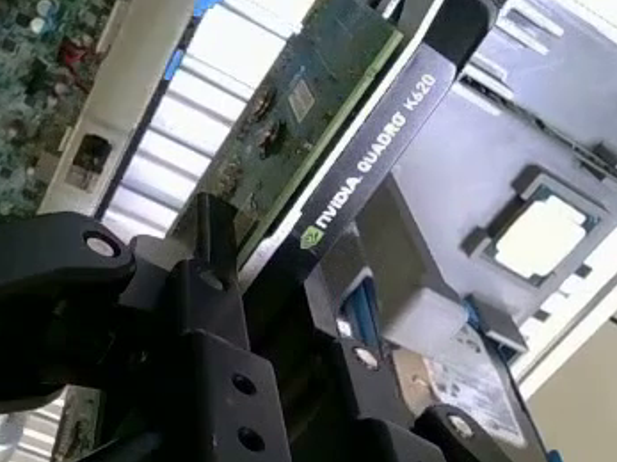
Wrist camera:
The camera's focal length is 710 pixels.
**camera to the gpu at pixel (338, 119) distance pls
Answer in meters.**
I'd estimate 0.129 m.

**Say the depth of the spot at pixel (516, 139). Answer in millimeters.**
Roughly 415 mm from the viewpoint.

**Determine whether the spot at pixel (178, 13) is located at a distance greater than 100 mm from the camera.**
yes

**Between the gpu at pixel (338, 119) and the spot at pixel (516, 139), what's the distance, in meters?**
Best guess: 0.308 m.

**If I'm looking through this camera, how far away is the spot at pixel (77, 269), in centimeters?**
It's about 9.6 cm away.

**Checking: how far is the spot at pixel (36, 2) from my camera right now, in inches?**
It's roughly 13.1 in from the lens.

